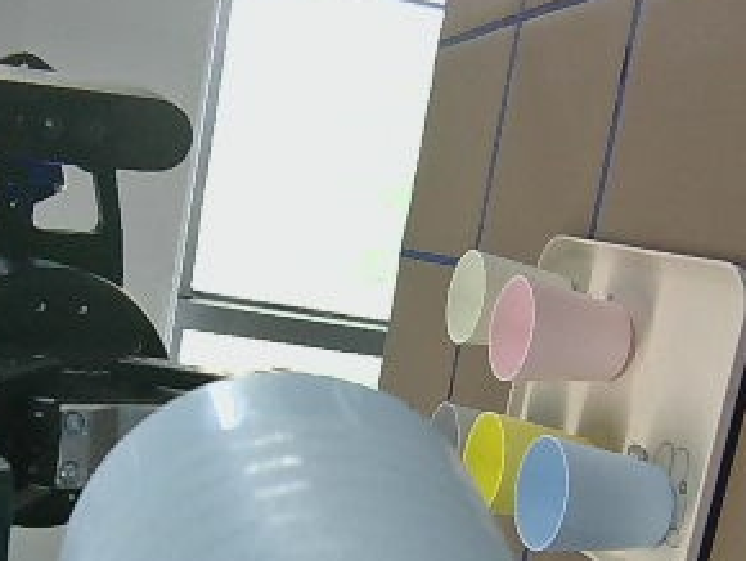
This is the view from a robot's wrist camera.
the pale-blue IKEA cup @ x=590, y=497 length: 100 millimeters.
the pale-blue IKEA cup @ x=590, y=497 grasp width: 64 millimeters.
